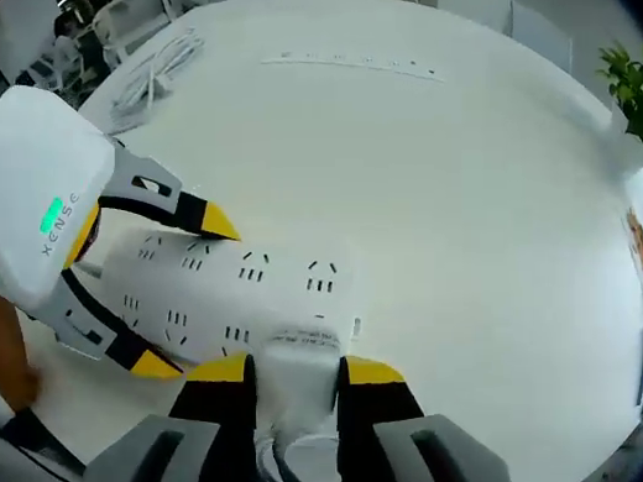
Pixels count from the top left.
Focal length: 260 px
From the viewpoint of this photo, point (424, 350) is 17 cm away.
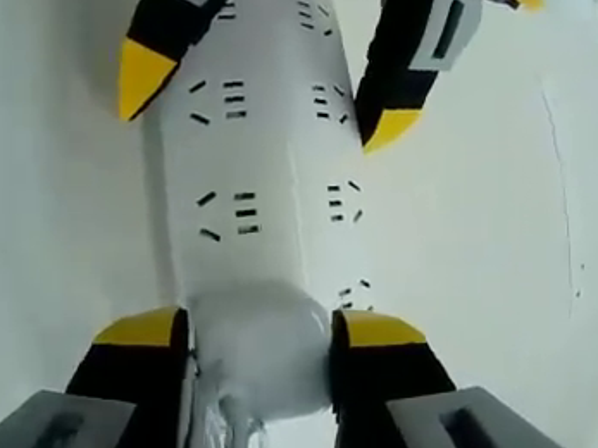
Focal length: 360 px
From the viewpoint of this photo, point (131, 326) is 9 cm away.
